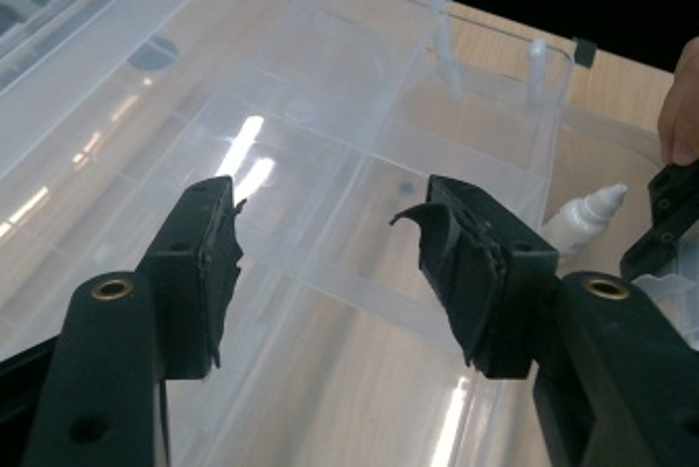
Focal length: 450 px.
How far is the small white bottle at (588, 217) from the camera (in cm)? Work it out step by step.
Real size ~ 2.8 cm
Endpoints: (573, 200), (601, 233)
Size in pixels = sqrt((601 - 573)**2 + (233 - 200)**2) = 43 px
Distance = focal length * real size / size in pixels = 450 * 2.8 / 43 = 29.3 cm
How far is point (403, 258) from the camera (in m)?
0.344
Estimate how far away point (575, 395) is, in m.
0.069
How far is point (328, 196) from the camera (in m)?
0.369
